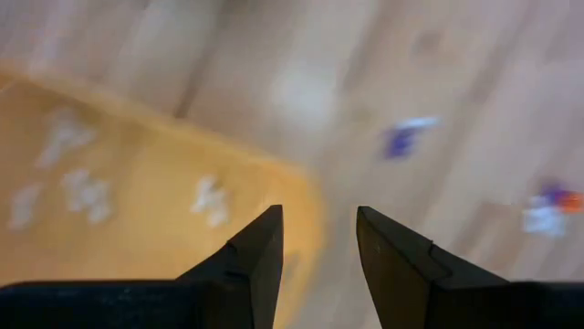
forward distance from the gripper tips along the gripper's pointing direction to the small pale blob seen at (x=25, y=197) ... 6.4cm
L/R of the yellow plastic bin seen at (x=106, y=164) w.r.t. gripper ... left
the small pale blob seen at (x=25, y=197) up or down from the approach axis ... down
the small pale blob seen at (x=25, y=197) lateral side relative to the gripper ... left
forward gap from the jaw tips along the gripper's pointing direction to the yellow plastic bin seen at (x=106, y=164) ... 7.8cm
